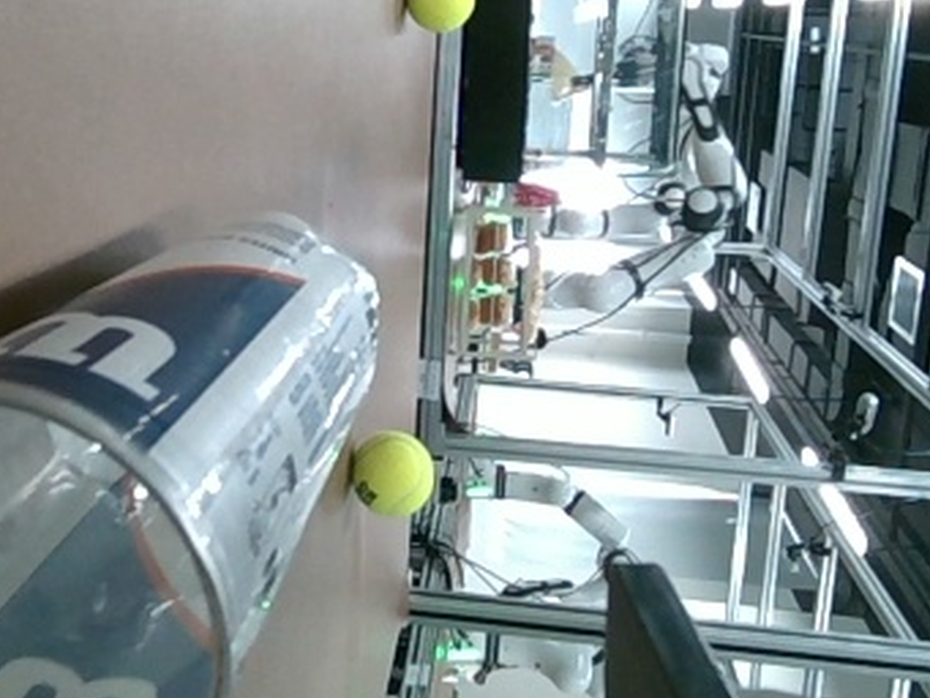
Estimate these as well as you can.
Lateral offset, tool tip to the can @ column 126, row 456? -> 1.0in left.
